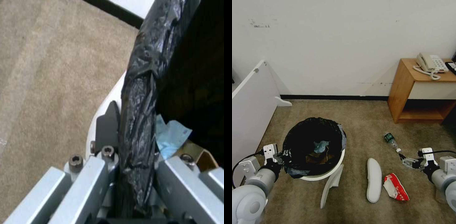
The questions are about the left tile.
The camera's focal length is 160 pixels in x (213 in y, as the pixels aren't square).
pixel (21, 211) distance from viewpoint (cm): 6.2
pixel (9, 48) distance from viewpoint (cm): 54.0
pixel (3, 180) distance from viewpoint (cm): 37.5
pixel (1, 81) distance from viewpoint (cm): 47.9
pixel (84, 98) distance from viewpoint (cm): 57.0
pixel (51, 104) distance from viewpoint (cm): 51.0
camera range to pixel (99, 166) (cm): 8.3
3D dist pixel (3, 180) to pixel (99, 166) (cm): 40.4
